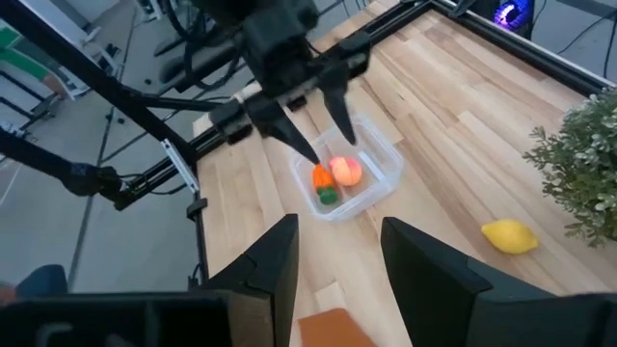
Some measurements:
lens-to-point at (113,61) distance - 3.36m.
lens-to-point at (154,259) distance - 2.00m.
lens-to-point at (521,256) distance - 0.41m.
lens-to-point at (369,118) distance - 0.66m.
